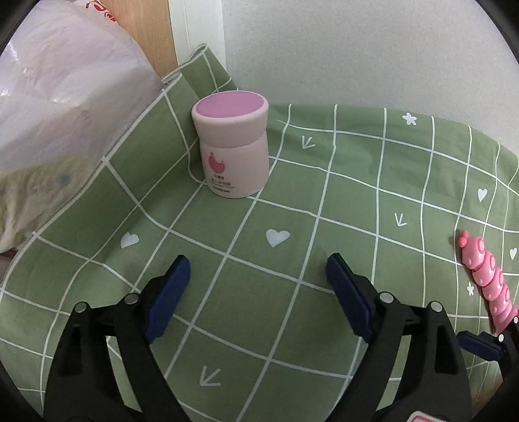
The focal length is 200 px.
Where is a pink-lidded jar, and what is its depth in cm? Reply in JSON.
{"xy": [229, 119], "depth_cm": 11.8}
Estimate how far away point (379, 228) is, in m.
0.140
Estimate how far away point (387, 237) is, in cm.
13.5
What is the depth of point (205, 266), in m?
0.126
